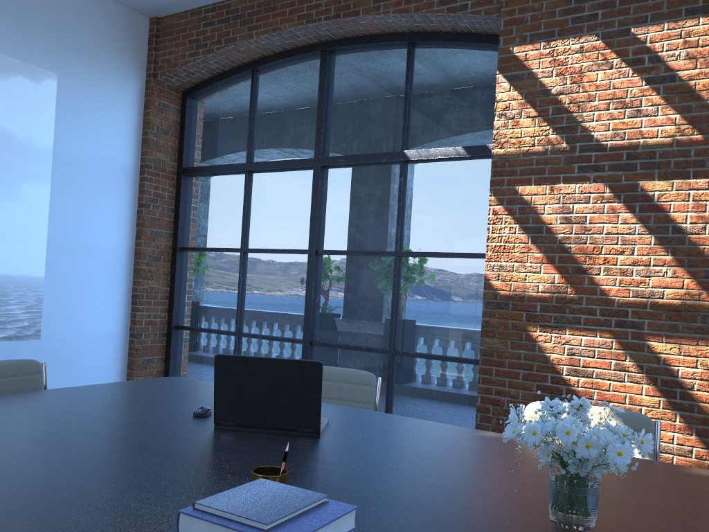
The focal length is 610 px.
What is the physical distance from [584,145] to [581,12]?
2.90 ft

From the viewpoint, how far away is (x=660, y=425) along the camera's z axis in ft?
8.14

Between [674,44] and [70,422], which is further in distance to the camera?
[674,44]

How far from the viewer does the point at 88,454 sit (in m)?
1.81

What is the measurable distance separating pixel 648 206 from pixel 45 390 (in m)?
3.50

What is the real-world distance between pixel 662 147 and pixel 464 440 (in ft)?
8.27

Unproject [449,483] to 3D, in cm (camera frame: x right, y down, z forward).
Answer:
(27, 55, 175)

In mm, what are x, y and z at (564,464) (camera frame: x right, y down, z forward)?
(503, 416, 1468)

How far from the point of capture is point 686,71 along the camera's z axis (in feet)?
12.1

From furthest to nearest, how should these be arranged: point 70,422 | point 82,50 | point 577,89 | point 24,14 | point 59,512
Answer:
point 82,50 > point 24,14 > point 577,89 > point 70,422 > point 59,512

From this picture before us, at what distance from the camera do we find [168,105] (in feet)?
20.9

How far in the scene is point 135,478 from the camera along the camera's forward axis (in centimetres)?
163

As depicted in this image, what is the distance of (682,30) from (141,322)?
17.1ft

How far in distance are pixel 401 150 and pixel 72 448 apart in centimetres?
392

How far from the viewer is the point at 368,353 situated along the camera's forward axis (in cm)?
533

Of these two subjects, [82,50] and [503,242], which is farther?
[82,50]

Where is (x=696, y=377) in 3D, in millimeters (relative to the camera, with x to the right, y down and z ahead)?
(2015, 511, 3617)

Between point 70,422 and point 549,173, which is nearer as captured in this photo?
point 70,422

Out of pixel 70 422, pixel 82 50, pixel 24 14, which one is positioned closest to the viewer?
pixel 70 422

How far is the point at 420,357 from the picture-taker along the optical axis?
5.02 meters

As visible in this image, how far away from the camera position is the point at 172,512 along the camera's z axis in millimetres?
1399

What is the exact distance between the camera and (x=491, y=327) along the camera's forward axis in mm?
4271

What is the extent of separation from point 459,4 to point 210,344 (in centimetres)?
392
